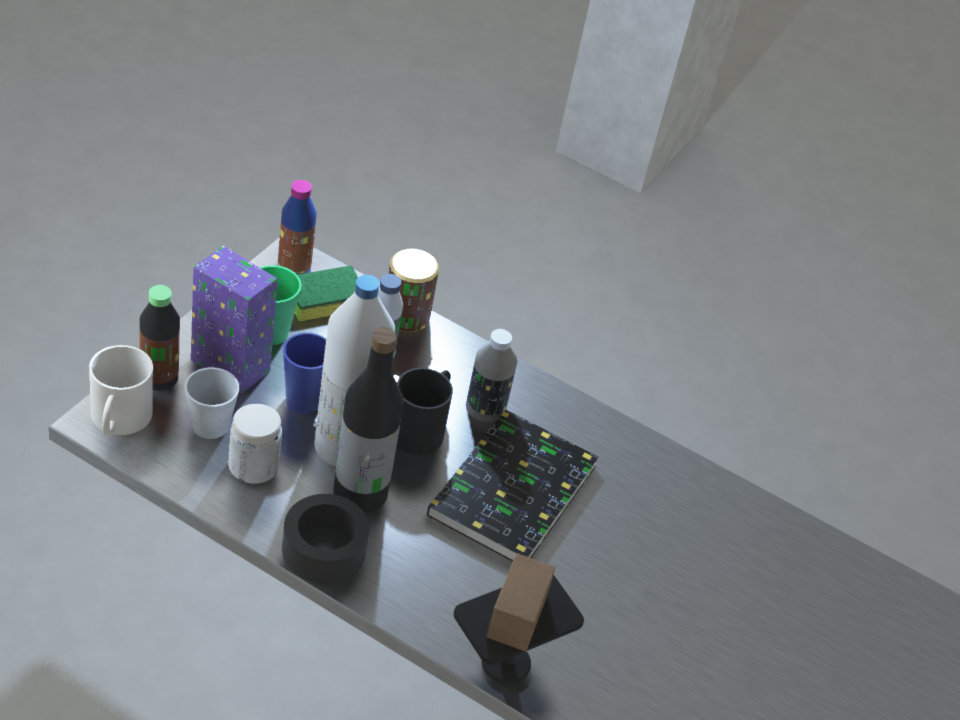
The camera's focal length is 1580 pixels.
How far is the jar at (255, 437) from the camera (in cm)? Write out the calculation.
Actual size ≈ 10.7 cm
Endpoints: (253, 482), (257, 404)
Apparent size = √((257 - 253)² + (482 - 404)²) = 78 px
Depth = focal length × actual size / apparent size = 1580 × 10.7 / 78 = 216.7 cm
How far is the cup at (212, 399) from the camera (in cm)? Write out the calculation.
Actual size ≈ 9.7 cm
Endpoints: (212, 368), (212, 438)
Apparent size = 438 - 368 = 70 px
Depth = focal length × actual size / apparent size = 1580 × 9.7 / 70 = 218.9 cm
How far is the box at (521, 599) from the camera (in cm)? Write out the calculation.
Actual size ≈ 10.6 cm
Endpoints: (505, 643), (536, 560)
Apparent size = √((536 - 505)² + (643 - 560)²) = 89 px
Depth = focal length × actual size / apparent size = 1580 × 10.6 / 89 = 188.2 cm
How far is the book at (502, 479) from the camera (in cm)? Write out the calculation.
Actual size ≈ 15.8 cm
Endpoints: (469, 455), (558, 519)
Apparent size = √((558 - 469)² + (519 - 455)²) = 110 px
Depth = focal length × actual size / apparent size = 1580 × 15.8 / 110 = 226.9 cm
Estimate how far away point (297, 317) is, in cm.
239.5
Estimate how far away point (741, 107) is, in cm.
461.0
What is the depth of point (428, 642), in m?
2.017
